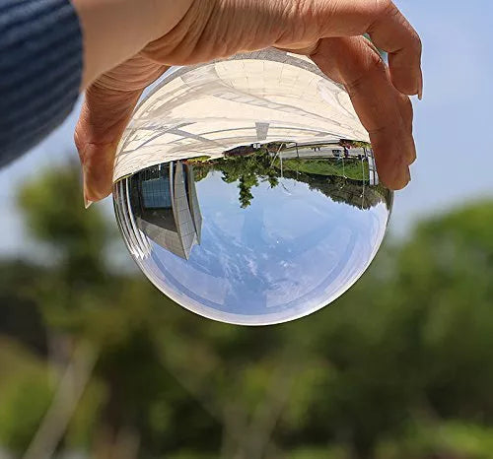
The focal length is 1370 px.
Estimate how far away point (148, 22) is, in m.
0.430
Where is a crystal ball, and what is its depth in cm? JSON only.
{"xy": [249, 188], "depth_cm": 48.3}
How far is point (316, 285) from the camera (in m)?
0.495
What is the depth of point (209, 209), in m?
0.484
